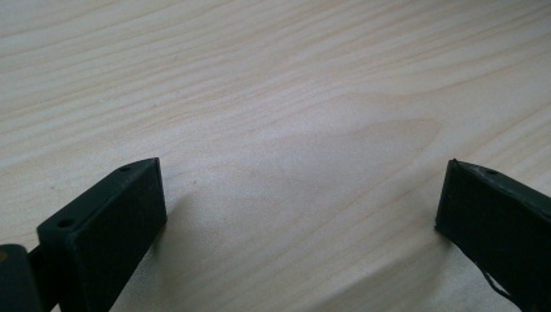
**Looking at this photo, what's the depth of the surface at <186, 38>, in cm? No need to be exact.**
14 centimetres.

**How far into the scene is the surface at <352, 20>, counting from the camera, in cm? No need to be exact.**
14 centimetres.

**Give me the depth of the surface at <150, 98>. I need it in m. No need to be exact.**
0.12 metres.

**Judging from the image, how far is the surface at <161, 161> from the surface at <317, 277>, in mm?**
69 millimetres.

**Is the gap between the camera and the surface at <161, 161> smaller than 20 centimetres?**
Yes.

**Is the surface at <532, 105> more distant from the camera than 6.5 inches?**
No.

